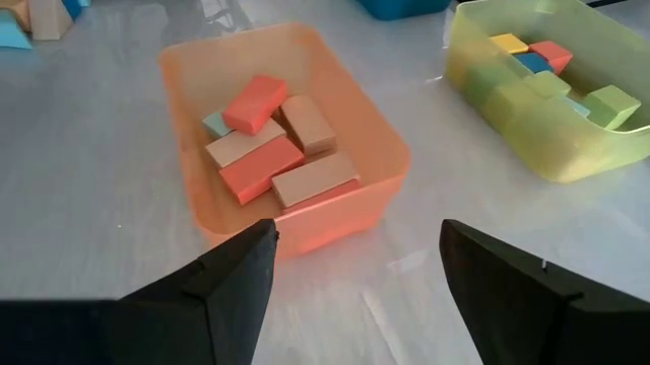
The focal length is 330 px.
Operator: which object is farther from the fingertips, the natural wood block at (315,133) or the blue block at (542,66)? just the name please.
Robot: the blue block
Operator: The blue block at (542,66) is the target. Which way does the orange plastic tray at (208,66) have to move in the image to reach it, right or left?
Robot: right
Operator: Assuming the orange plastic tray at (208,66) stays put, should the natural wood block at (315,133) be carried down or up in the picture to reach it?
Robot: up
